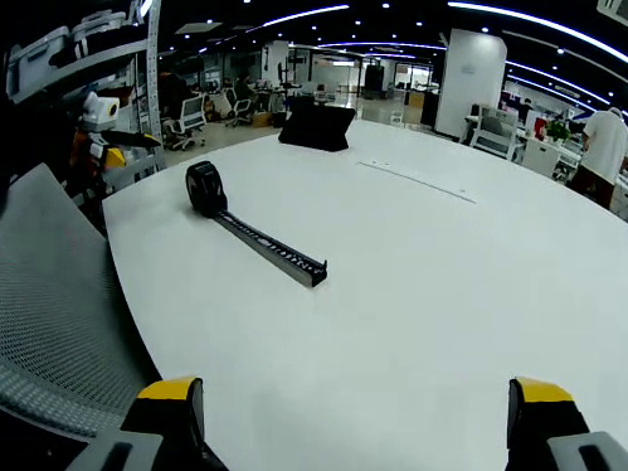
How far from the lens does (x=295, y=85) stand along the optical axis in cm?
475.5

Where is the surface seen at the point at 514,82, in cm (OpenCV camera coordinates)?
(437.9, -371.2, 408.3)

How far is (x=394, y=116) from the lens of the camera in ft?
15.446

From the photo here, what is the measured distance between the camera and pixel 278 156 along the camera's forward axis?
71.8cm

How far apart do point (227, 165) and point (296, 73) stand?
586.7 cm

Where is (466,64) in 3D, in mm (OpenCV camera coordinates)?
(2704, -3338, 3678)

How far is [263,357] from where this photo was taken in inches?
8.77

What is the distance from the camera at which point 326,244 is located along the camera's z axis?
36.6 cm

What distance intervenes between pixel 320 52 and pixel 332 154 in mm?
6192

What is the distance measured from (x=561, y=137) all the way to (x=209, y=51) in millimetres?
6776

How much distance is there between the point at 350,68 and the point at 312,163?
592.5 cm

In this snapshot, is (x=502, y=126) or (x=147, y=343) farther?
(x=502, y=126)

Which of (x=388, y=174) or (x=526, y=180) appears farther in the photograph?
(x=526, y=180)

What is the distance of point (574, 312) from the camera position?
230 millimetres

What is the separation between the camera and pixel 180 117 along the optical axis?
126.12 inches

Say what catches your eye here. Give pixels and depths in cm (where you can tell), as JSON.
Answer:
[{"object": "mesh chair", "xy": [23, 326]}, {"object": "tape measure", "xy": [204, 188], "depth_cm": 41.4}]

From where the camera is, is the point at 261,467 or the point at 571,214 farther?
the point at 571,214

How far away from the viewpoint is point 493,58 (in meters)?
3.275
